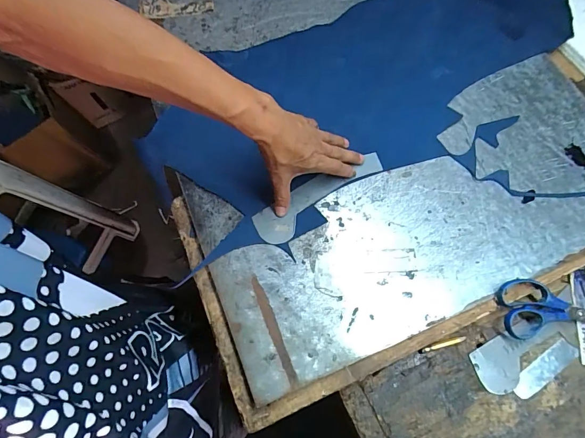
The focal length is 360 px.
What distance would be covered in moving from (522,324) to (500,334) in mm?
33

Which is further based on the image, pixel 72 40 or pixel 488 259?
pixel 488 259

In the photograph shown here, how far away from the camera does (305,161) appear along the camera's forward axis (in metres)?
0.445

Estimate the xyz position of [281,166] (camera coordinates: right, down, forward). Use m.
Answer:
(-0.012, -0.062, 0.434)

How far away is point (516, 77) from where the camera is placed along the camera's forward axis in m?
0.580

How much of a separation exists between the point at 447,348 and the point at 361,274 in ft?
0.462

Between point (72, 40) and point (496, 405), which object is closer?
point (72, 40)

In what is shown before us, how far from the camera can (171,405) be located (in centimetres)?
42.1

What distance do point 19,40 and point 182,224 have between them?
0.272 m

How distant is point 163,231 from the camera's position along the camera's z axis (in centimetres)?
148.6

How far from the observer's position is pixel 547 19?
0.609 meters

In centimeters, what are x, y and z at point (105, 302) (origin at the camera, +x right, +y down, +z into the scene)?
(-17.8, 8.0, 34.9)

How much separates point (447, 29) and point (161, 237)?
1225mm

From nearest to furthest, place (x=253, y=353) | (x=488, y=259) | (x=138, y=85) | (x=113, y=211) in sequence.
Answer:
1. (x=138, y=85)
2. (x=253, y=353)
3. (x=488, y=259)
4. (x=113, y=211)

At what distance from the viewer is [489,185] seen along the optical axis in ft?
1.667

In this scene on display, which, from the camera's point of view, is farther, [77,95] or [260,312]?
[77,95]

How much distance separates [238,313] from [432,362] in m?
0.247

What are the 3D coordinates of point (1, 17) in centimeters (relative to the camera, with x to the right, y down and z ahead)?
(-20.0, -13.8, 26.1)

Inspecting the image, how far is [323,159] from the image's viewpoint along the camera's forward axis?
468 millimetres

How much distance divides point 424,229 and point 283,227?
190mm

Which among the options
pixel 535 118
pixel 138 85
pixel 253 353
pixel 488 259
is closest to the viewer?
pixel 138 85

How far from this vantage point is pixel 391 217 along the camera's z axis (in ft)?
1.624

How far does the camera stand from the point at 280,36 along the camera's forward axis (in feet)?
2.099
